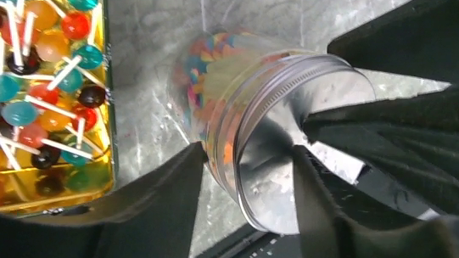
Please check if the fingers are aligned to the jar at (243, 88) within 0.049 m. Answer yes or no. Yes.
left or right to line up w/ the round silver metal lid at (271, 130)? right
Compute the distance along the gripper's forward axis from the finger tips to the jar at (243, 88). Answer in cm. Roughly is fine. 2
